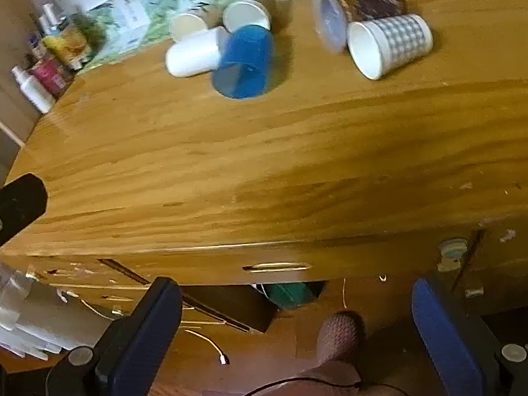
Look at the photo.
Q: If an outpainting tool extended the scene outward past the white cup at column 381, row 46, away from the blue cup at column 242, row 72, which border would grow, right or left?
A: right
Q: Suppose the white cup at column 381, row 46 was accidentally set down in the blue cup at column 242, row 72's spot. To return it, should it go left or right in this view?
A: right
